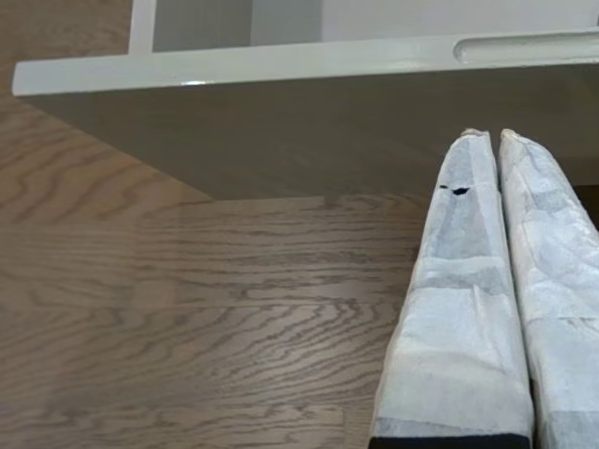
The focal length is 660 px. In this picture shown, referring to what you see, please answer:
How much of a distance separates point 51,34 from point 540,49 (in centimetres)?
100.2

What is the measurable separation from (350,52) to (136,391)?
0.76 meters

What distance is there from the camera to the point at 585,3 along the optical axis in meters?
0.49

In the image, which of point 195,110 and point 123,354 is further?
point 123,354

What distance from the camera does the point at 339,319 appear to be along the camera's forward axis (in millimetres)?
902

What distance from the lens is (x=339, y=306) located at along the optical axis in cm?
90.5

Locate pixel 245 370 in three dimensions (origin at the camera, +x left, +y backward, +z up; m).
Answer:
(0.066, -0.925, -0.195)

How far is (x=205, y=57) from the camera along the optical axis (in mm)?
334

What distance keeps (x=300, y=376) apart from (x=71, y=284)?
0.36 meters

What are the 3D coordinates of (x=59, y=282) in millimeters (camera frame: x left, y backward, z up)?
(329, -1029, -80)

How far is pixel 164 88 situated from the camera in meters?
0.34

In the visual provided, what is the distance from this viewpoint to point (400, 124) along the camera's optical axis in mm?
367

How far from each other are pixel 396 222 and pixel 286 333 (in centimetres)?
21.0

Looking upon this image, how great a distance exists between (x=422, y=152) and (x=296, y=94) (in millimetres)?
110

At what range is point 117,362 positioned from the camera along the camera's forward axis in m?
0.98

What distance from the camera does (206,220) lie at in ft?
3.23

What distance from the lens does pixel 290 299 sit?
926mm

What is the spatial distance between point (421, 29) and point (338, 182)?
0.495 ft

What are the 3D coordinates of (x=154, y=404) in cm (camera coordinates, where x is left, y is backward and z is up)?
(18.5, -95.1, -23.9)

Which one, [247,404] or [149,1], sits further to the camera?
[247,404]

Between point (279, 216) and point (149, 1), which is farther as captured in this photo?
point (279, 216)
